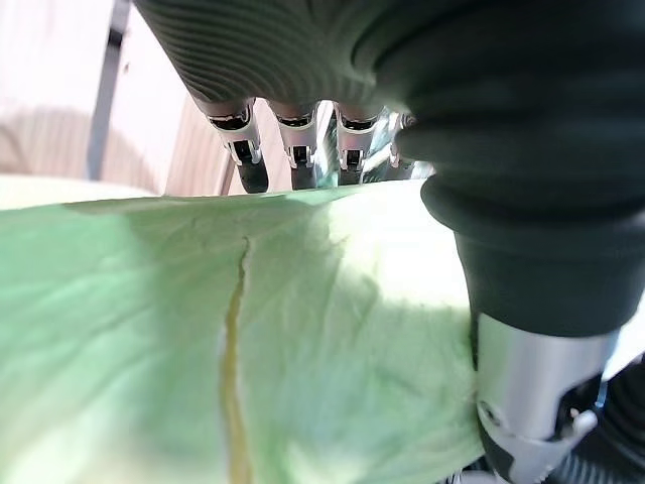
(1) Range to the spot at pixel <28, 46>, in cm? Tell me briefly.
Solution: The depth of the spot at pixel <28, 46> is 20.7 cm.
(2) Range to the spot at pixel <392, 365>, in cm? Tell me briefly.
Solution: The depth of the spot at pixel <392, 365> is 11.2 cm.
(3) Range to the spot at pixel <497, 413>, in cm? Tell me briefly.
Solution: The depth of the spot at pixel <497, 413> is 9.6 cm.
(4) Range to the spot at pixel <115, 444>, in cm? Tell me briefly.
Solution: The depth of the spot at pixel <115, 444> is 10.7 cm.
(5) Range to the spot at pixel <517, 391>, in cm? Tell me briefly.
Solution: The depth of the spot at pixel <517, 391> is 8.8 cm.
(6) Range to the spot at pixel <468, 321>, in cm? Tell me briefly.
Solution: The depth of the spot at pixel <468, 321> is 11.4 cm.
